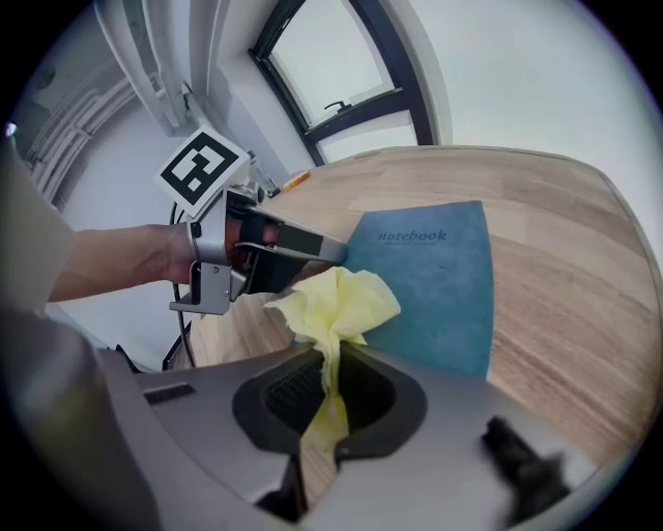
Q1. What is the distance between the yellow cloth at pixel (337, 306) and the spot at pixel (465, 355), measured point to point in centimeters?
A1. Close to 9.0 cm.

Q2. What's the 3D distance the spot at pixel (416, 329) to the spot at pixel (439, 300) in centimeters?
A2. Roughly 2.7 cm.

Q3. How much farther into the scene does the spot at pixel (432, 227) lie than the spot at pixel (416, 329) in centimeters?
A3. It's 4.4 cm farther away.

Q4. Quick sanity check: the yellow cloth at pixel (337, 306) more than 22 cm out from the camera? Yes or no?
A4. No

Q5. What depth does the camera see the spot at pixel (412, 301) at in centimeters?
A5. Depth: 11.2 cm.

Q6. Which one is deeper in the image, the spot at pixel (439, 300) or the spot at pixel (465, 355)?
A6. It's the spot at pixel (439, 300).

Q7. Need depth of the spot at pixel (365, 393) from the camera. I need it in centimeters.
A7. 7.1 cm, roughly.

